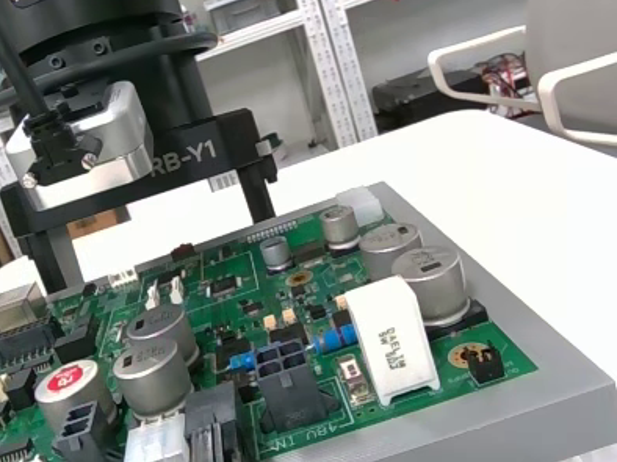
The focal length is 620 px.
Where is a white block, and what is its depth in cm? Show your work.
Location: (389, 323)
Edge pixels: (375, 281), (409, 392)
Size in pixels = √((409 - 375)² + (392 - 281)²) = 116 px
Physical size ≈ 2.8 cm
Distance = focal length × physical size / size in pixels = 620 × 2.8 / 116 = 15.0 cm
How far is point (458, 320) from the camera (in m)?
0.164
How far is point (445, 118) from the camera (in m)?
0.884
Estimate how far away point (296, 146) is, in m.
2.924
